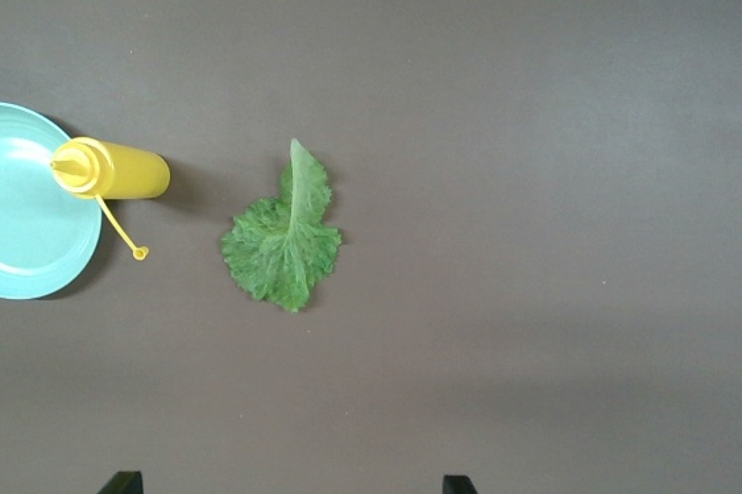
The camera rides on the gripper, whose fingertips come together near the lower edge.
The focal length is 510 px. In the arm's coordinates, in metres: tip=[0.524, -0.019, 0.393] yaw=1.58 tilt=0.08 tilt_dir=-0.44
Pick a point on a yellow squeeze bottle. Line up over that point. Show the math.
Yellow squeeze bottle: pixel (92, 167)
Going straight down, the gripper lands at: (330, 288)
Offset right in the image ≈ -0.177 m
Offset up in the image ≈ 0.119 m
Image right, in the arm's axes = (cos(yaw), sin(yaw)) = (cos(1.58), sin(1.58)) = (-0.009, 1.000)
Image up, in the arm's axes = (-sin(yaw), cos(yaw)) = (-1.000, -0.009)
Move = offset right × image right + offset up × image up = -0.177 × (-0.009, 1.000) + 0.119 × (-1.000, -0.009) = (-0.117, -0.178) m
New position = tip + move = (0.524, -0.019) + (-0.117, -0.178) = (0.407, -0.197) m
Distance to move = √((-0.117)² + (-0.178)²) = 0.213 m
Lined up already (within 0.02 m)? 0.213 ≥ 0.02, so no
